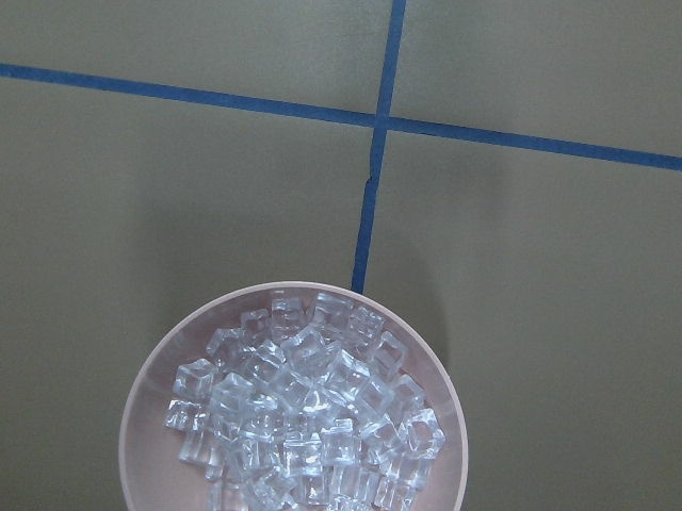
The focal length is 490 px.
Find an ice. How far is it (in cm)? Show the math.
Location: (195, 377)
Edges: (188, 399), (201, 359)
Size in pixels = √((201 − 188)² + (399 − 359)²) = 42 px
Actual size ≈ 2.7 cm
Distance from the camera = focal length × actual size / size in pixels = 490 × 2.7 / 42 = 31.5 cm
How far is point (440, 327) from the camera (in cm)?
37.9
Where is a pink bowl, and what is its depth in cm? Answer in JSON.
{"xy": [157, 483], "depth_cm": 31.1}
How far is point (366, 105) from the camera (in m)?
0.378
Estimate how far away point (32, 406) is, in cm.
38.3
